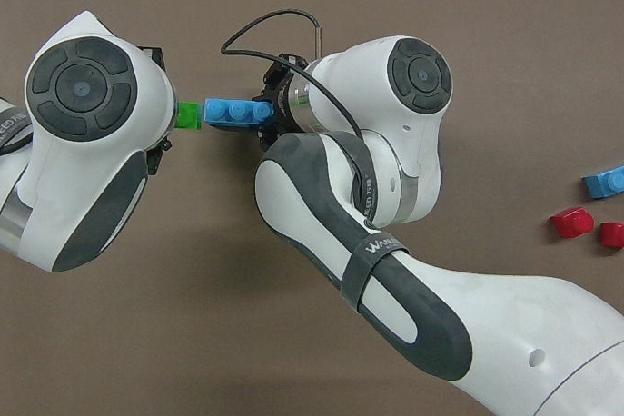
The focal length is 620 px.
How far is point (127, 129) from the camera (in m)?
0.410
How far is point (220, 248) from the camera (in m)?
0.844
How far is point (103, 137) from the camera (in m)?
0.398
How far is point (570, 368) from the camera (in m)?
0.386
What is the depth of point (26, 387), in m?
0.815
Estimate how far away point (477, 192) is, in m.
0.849
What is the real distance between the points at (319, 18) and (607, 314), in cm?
57.4
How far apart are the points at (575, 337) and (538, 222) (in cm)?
47.4
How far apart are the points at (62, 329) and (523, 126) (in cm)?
68.3
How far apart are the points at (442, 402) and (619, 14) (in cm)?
59.0
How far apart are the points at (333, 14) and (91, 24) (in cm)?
42.0
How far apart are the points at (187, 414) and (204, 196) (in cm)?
28.6
